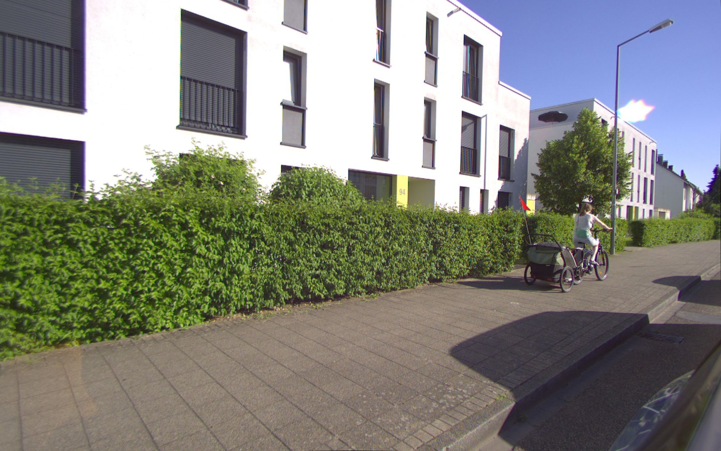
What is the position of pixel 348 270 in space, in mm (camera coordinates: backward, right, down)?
(-6057, -113, 769)

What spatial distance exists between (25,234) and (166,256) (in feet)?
4.03

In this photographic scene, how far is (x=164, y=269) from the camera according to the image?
4.16 m

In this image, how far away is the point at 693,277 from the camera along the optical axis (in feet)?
31.0

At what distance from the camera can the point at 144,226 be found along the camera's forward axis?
4.05 metres

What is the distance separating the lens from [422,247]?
24.2 ft

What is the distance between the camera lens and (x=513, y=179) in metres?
17.2

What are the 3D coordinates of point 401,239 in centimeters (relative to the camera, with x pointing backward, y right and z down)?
(-681, 84, 32)

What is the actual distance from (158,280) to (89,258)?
682 mm

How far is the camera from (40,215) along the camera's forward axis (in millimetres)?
3506

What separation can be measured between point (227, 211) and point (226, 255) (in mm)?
534

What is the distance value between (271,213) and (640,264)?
479 inches

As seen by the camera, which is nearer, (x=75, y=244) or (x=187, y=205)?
(x=75, y=244)

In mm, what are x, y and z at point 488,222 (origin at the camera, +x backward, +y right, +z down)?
(-8906, 3183, 34)

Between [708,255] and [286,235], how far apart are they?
18779mm

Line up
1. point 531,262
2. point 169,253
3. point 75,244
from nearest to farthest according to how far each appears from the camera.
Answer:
point 75,244, point 169,253, point 531,262

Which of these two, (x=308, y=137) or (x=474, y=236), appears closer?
(x=474, y=236)

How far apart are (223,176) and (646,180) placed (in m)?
40.0

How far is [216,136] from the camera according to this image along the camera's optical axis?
8.17 meters

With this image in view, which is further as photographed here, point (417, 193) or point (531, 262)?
point (417, 193)

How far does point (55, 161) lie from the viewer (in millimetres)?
6528

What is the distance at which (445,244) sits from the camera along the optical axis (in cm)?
757

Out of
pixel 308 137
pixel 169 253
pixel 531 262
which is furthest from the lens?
pixel 308 137
